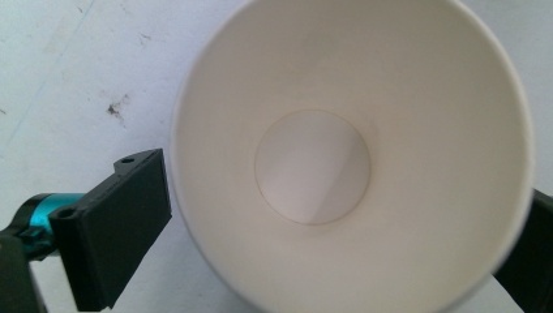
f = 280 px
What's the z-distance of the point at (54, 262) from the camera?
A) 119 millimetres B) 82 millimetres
A
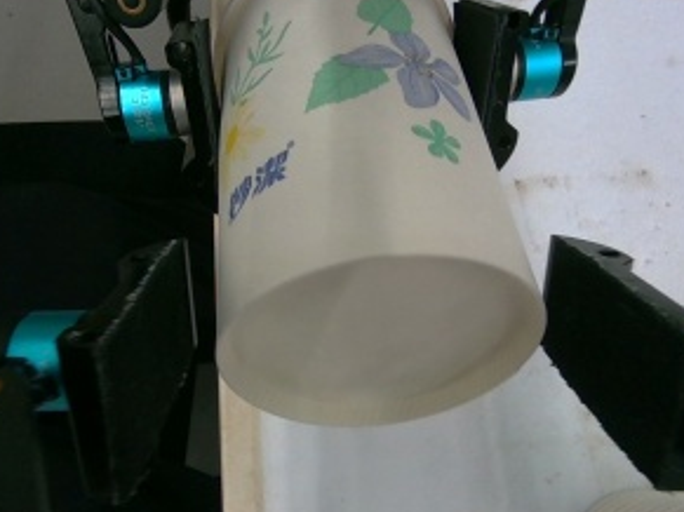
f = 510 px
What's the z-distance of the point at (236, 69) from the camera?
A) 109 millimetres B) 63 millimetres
A
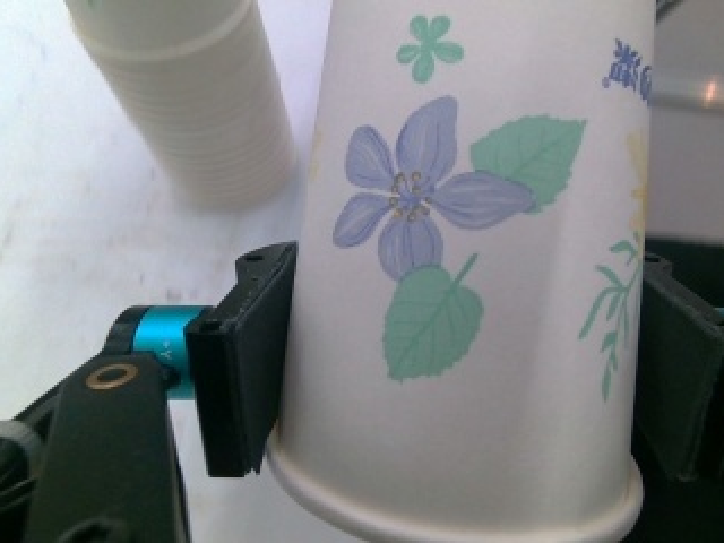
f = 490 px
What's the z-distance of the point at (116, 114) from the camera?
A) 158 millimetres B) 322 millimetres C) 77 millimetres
B
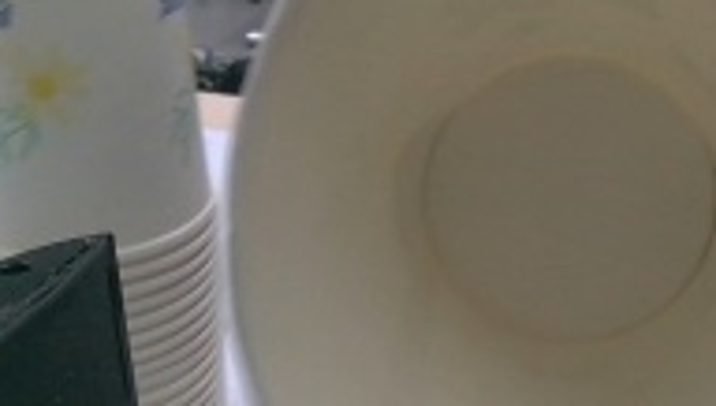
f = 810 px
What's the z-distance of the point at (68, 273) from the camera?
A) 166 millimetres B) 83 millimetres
B
